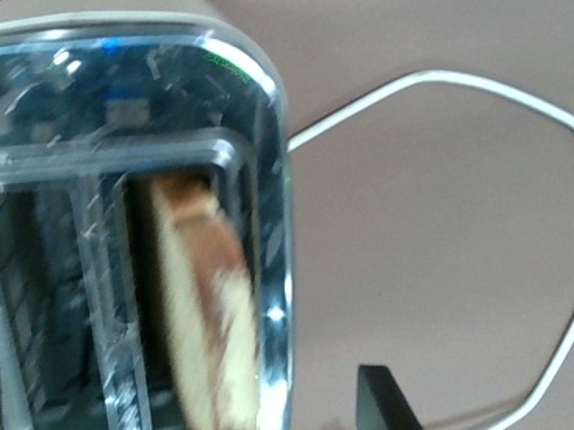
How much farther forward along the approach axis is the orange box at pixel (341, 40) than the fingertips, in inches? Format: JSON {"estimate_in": null}
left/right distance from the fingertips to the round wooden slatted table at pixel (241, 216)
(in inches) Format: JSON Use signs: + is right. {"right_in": null}
